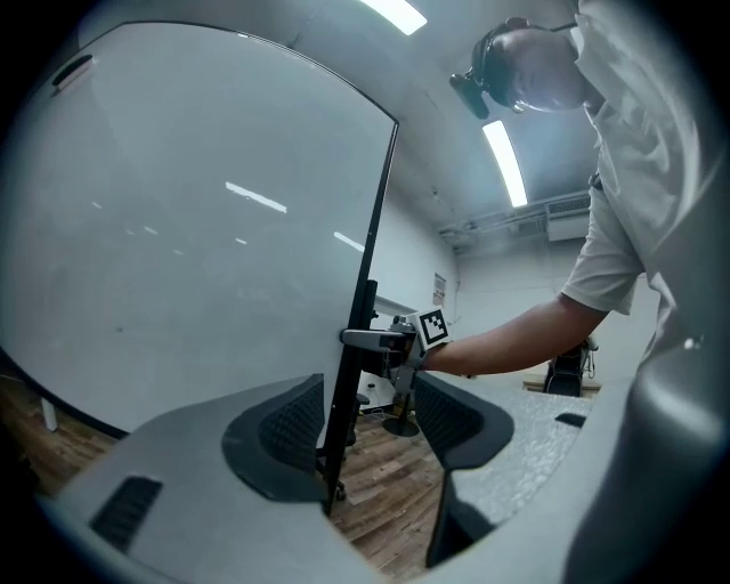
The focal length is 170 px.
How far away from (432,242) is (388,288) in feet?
4.890

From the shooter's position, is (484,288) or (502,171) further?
(484,288)

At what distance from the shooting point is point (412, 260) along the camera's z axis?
2.522 meters

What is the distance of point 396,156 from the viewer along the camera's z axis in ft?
6.148

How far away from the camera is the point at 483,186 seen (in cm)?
213.4

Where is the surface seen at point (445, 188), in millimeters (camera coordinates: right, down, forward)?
(1249, -1638, 2399)

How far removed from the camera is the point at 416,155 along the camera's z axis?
1.988 m

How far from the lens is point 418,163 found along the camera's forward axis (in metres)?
2.042

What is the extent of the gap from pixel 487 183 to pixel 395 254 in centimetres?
186.1

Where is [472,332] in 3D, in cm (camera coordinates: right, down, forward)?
(203.3, 80.8, 298.9)

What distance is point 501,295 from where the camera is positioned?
9.049ft

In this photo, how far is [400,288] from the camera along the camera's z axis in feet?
7.650

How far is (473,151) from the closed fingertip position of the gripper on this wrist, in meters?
2.822

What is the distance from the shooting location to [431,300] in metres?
2.821

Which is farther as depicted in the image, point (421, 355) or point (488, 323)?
point (488, 323)

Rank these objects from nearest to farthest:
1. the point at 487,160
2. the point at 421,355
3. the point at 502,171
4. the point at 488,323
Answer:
1. the point at 421,355
2. the point at 502,171
3. the point at 487,160
4. the point at 488,323

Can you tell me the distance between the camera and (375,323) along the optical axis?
2.084 metres

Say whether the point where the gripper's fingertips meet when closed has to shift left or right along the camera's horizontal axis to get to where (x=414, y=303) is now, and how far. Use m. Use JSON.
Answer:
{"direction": "right", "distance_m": 0.693}

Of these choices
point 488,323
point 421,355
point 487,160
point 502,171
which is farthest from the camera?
point 488,323

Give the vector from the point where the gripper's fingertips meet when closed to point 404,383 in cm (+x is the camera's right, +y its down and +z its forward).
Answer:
(5.7, 11.0, 16.9)

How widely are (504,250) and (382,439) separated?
12.400ft

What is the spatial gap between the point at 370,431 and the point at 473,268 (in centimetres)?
347.3

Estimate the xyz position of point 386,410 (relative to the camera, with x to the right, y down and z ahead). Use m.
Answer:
(0.269, 1.724, 2.195)

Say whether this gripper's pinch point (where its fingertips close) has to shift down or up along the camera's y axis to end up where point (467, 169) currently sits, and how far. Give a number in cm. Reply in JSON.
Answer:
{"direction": "up", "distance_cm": 179.4}

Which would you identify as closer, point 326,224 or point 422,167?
point 326,224

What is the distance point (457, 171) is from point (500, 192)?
0.799 meters

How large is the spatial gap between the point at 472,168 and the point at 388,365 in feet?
9.450
